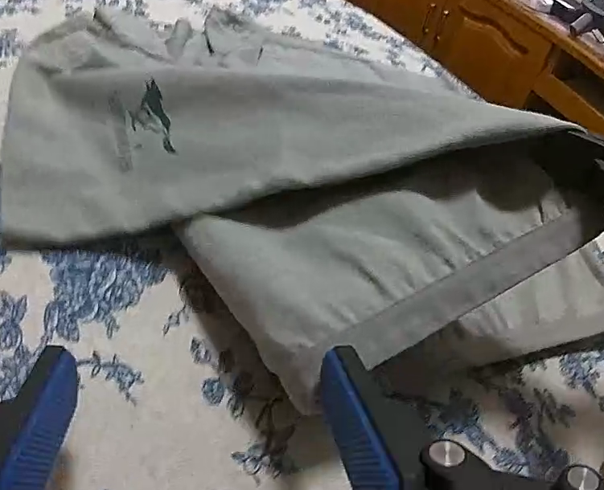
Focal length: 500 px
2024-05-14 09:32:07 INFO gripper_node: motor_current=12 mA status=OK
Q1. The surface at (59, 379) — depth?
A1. It's roughly 9.7 cm from the lens.

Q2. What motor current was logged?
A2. The logged motor current was 12 mA.

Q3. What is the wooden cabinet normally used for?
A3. Storing things

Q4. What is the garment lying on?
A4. It is lying on a pale fabric with a blue floral pattern.

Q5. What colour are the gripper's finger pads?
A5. The gripper's finger pads are blue.

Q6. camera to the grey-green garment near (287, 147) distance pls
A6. 17.9 cm or so.

